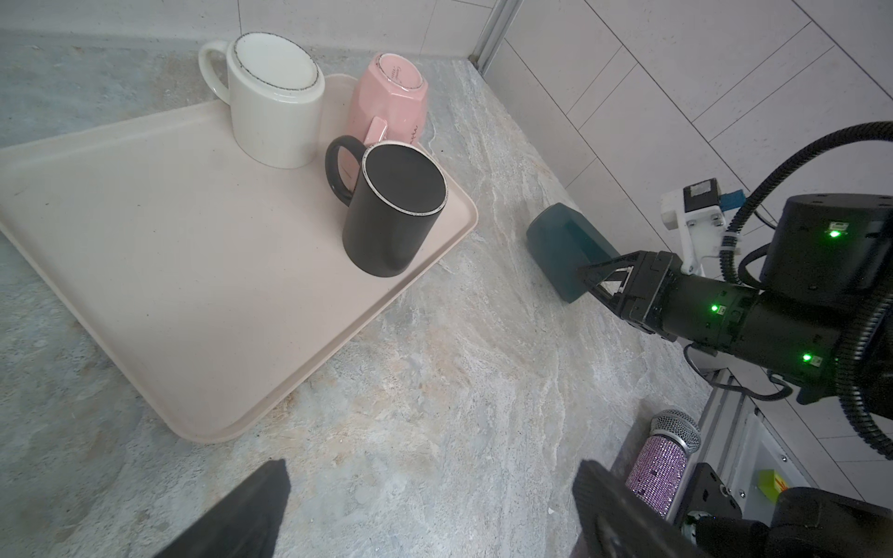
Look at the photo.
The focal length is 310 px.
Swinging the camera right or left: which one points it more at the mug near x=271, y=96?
left
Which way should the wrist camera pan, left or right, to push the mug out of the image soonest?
right
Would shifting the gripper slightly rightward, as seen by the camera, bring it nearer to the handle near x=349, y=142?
no
